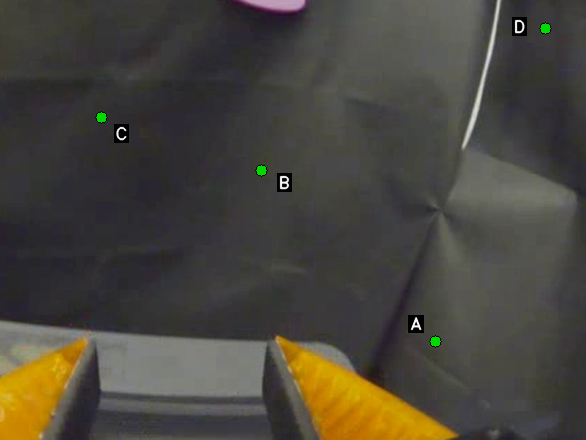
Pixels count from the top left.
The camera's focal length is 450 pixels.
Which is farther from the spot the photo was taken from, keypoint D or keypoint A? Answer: keypoint A
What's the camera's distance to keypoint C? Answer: 0.595 m
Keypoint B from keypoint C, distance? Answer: 0.285 m
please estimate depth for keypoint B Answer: 0.750 m
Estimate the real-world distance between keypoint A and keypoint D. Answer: 0.590 m
